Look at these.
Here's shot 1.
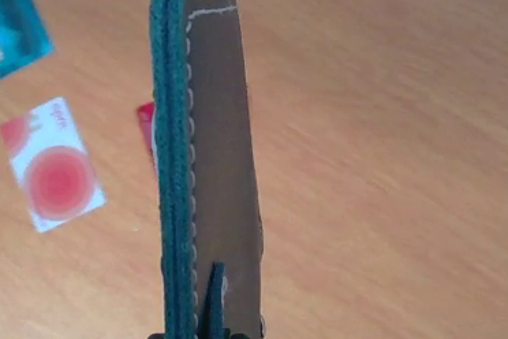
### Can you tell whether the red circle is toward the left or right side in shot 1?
Left

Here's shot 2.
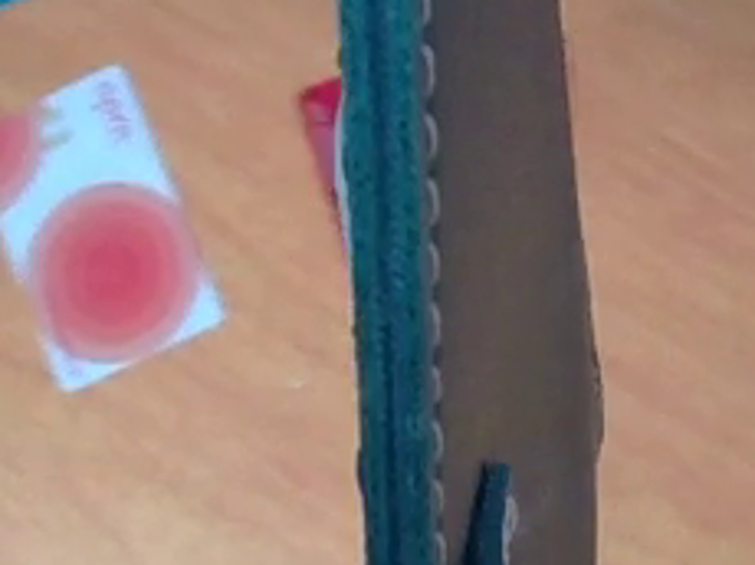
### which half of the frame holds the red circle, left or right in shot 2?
Left

